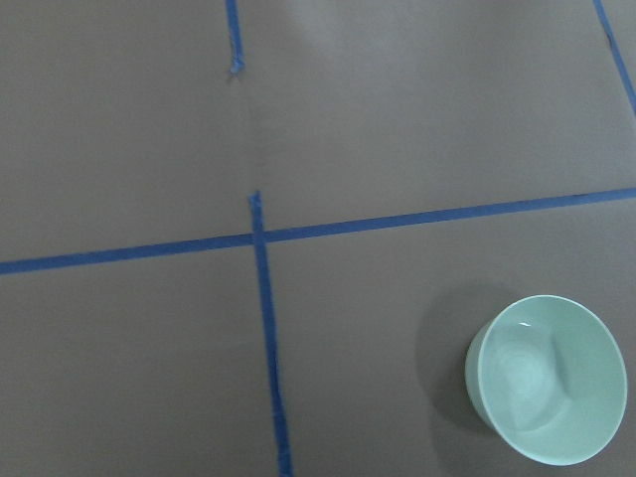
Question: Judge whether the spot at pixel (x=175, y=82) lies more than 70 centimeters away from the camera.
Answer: No.

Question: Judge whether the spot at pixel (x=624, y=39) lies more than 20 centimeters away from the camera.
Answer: Yes.

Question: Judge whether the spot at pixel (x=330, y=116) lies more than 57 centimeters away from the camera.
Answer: No.

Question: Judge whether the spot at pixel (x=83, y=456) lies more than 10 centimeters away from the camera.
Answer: Yes.

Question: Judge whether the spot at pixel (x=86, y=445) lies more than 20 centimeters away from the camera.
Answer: Yes.

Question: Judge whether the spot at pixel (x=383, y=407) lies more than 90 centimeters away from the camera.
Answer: No.

